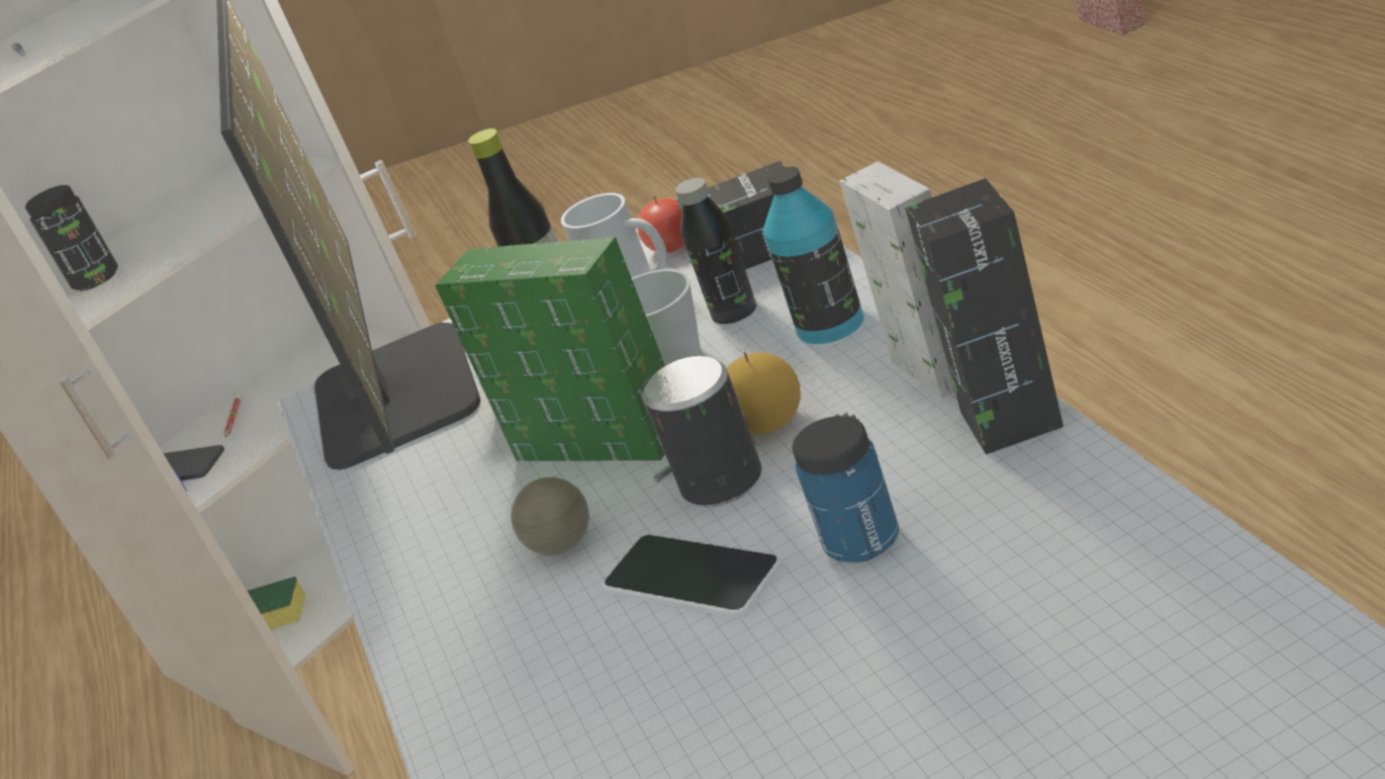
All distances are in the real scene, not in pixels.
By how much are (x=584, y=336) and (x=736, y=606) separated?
29.2cm

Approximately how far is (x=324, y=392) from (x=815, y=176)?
176.0 centimetres

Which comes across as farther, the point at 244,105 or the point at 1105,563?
the point at 244,105

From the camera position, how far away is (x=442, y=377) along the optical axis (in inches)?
64.80

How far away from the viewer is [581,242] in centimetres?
135.4

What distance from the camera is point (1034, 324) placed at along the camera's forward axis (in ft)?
3.96

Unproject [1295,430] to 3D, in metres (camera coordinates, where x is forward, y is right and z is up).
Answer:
(2.134, 0.827, -0.056)

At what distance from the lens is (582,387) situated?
1.38 metres

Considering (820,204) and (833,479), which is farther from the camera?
(820,204)

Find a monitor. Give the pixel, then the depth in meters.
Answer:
(325,276), 1.452 meters

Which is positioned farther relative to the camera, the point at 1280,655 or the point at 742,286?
the point at 742,286

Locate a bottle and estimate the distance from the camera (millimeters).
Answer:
(810, 262), 1434 millimeters

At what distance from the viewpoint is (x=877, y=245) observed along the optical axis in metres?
1.31

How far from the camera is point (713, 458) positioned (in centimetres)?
128.8

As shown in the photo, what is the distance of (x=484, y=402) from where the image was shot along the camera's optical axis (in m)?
1.59

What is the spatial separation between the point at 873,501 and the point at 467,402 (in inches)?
21.88

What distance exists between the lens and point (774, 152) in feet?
11.27

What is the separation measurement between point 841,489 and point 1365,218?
1.70 metres

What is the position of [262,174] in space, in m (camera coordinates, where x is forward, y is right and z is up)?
(1.310, -0.362, 0.181)
